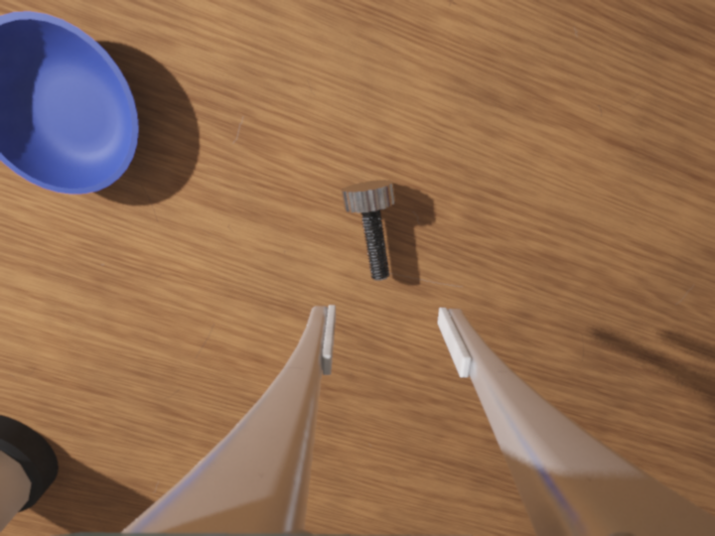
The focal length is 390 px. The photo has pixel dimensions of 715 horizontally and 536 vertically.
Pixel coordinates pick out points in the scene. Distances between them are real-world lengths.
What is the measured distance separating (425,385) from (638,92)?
219 millimetres

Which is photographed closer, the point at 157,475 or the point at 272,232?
the point at 272,232

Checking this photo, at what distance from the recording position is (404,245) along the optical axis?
242 millimetres

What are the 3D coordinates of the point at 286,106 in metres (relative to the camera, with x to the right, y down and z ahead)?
(-0.039, -0.088, 0.212)

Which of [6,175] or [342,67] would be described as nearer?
[342,67]

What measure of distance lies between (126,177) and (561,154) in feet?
0.83

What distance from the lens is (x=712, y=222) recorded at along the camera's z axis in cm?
23.5

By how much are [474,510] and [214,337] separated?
26.3cm

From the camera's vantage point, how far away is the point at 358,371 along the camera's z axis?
0.28 metres

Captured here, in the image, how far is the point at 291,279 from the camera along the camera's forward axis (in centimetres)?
25.1

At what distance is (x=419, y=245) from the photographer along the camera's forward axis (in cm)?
24.2

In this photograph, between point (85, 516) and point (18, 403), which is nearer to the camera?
point (18, 403)

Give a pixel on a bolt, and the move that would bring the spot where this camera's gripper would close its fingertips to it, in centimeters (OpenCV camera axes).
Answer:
[370,201], offset (-0.2, -4.9, 8.1)

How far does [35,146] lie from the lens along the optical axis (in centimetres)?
21.3

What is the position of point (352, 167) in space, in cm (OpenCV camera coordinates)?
(-0.3, -5.8, 22.4)

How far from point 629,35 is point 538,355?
19.6 cm

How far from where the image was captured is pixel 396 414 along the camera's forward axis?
292 mm

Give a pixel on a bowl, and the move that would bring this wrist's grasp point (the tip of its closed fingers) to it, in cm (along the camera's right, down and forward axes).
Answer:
(63,106), offset (-16.8, -10.2, 8.6)

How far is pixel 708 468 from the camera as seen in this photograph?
311mm
